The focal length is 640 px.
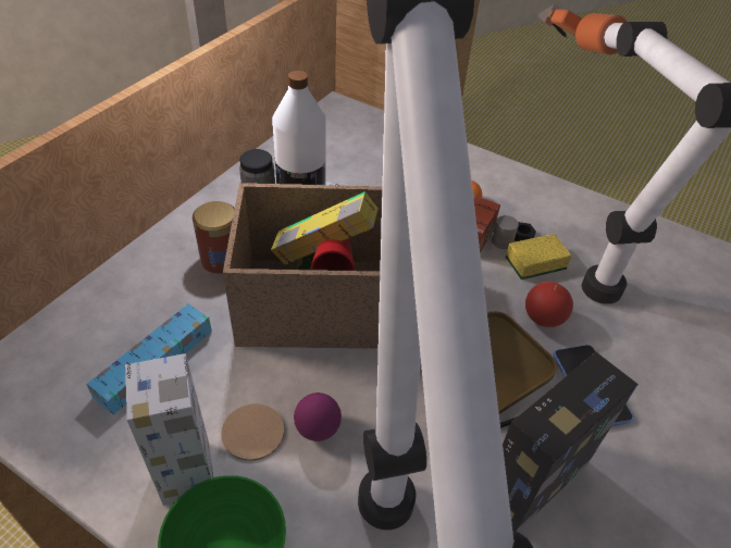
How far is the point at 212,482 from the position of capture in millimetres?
811

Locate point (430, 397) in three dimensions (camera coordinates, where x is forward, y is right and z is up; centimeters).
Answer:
(37.6, 3.8, -7.3)

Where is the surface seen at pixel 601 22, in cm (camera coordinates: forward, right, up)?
(109.0, 40.1, 42.9)

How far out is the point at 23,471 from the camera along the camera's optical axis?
2.804 feet

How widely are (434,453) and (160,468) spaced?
50.3cm

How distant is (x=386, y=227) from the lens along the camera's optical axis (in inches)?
21.55

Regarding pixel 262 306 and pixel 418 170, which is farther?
pixel 262 306

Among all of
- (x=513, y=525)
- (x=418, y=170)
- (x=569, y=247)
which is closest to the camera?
(x=418, y=170)

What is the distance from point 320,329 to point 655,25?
714 millimetres

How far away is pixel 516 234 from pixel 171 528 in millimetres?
774

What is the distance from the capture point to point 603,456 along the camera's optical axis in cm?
91.2

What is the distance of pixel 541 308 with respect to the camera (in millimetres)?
1029

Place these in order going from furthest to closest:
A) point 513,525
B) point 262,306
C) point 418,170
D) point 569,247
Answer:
point 569,247 → point 262,306 → point 513,525 → point 418,170

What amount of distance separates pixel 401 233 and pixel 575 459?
42.6 centimetres

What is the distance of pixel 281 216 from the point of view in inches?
42.17

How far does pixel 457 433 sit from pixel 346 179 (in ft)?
3.29

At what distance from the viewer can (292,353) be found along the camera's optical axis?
39.73 inches

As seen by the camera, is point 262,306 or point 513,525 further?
point 262,306

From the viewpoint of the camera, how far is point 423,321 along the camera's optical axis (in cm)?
38.5

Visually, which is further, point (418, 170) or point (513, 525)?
point (513, 525)

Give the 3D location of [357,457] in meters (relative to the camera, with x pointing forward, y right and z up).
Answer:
(0.893, -0.011, -0.256)

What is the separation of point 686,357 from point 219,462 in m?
0.75

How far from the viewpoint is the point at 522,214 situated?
1.27 meters
